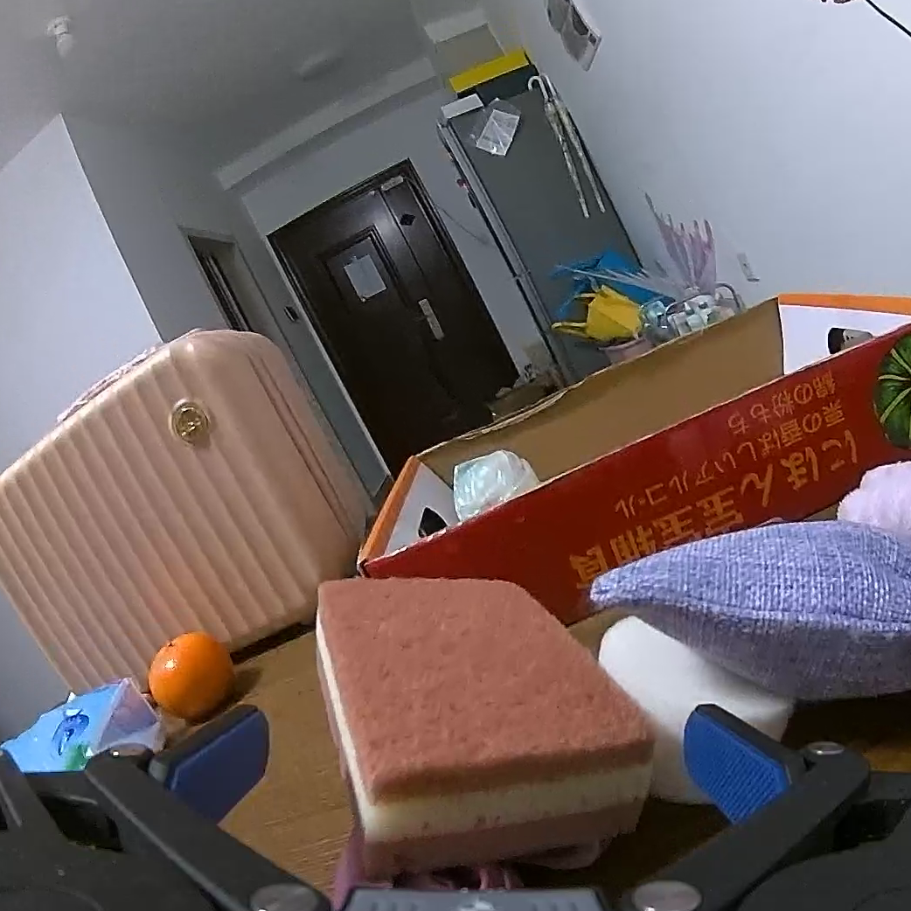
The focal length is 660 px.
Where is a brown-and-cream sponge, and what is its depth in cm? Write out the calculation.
Position in the image: (474, 709)
Opposite edges: (331, 730), (645, 715)
Size in pixels = sqrt((645 - 331)^2 + (730 - 715)^2) = 314 px
True size ≈ 7.3 cm
Distance from the camera = focal length * true size / size in pixels = 660 * 7.3 / 314 = 15.3 cm
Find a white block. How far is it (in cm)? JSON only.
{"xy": [666, 691], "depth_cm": 15.5}
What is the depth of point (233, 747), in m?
0.12
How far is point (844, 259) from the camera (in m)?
1.09
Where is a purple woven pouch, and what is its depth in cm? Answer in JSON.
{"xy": [815, 613], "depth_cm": 12.7}
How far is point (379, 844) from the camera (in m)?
0.12
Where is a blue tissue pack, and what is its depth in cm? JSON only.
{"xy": [80, 726], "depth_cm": 33.3}
